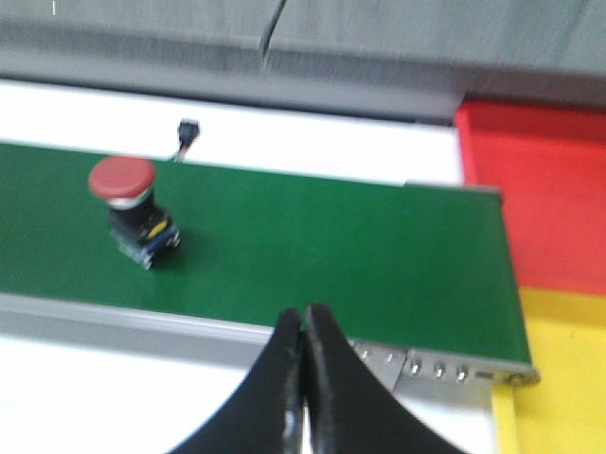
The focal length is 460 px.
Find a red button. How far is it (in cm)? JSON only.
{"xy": [120, 177], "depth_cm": 27.2}
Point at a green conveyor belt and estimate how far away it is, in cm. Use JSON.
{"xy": [409, 264], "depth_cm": 32.3}
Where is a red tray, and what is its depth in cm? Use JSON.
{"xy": [542, 153], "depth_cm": 50.3}
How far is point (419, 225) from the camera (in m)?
0.346
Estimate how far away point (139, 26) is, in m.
0.502
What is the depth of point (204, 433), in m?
0.066
